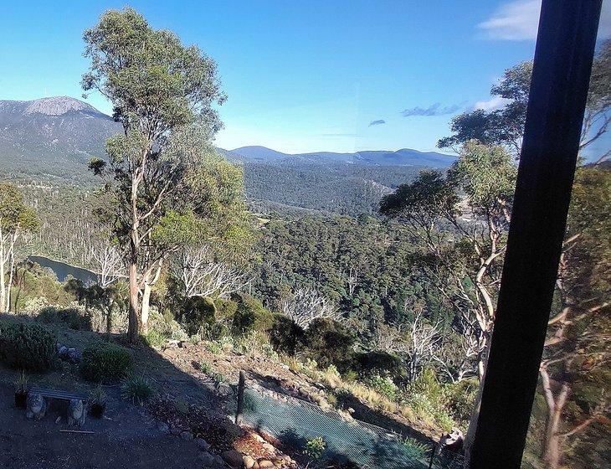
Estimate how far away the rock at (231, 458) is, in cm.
439.8
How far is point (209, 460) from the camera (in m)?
4.293
